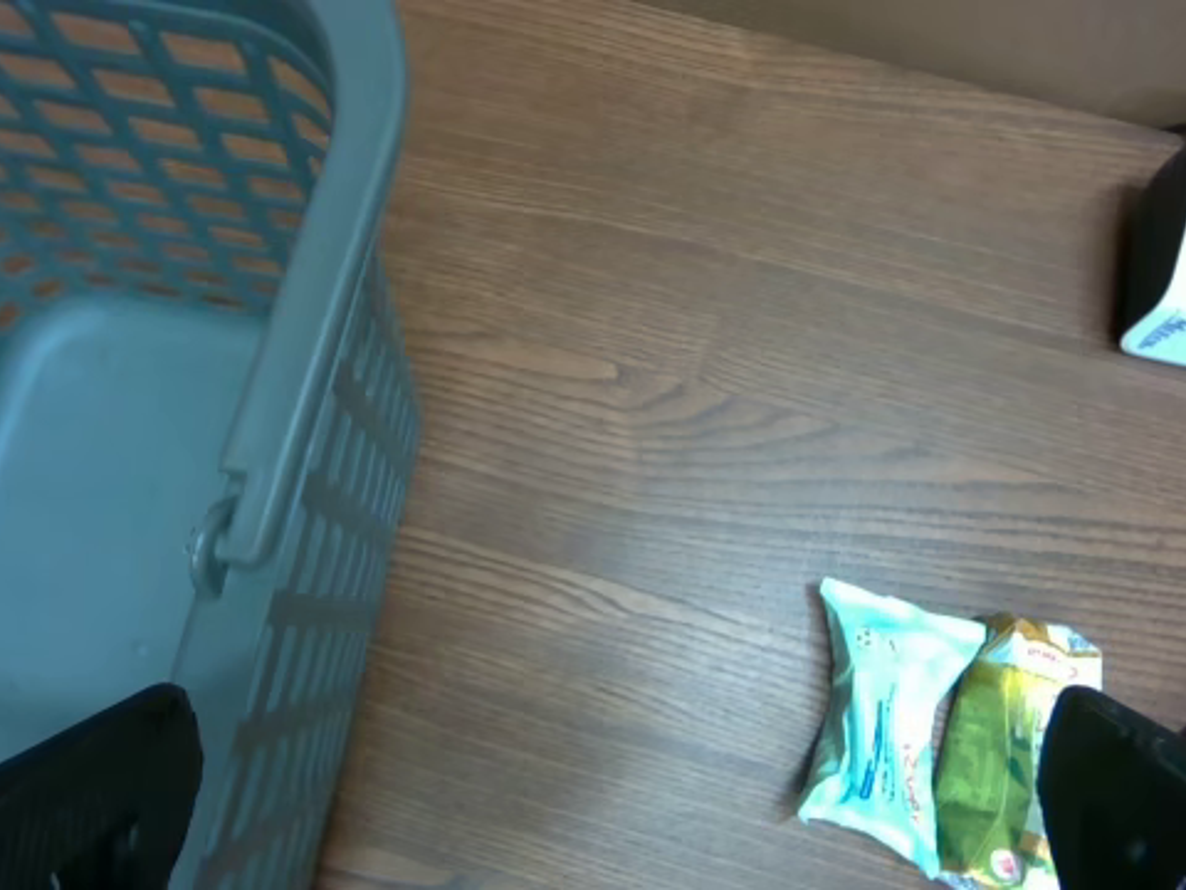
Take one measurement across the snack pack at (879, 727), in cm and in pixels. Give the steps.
True size ≈ 11.7 cm
Endpoints: (859, 829), (905, 601)
Apparent size = sqrt((905 - 859)^2 + (829 - 601)^2) = 233 px
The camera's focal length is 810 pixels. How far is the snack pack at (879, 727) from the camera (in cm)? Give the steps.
Distance = focal length * true size / apparent size = 810 * 11.7 / 233 = 40.7 cm
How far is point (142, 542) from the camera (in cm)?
43.7
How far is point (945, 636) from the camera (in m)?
0.42
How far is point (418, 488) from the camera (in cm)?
45.7
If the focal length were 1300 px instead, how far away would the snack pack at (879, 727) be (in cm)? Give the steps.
Distance = focal length * true size / apparent size = 1300 * 11.7 / 233 = 65.3 cm
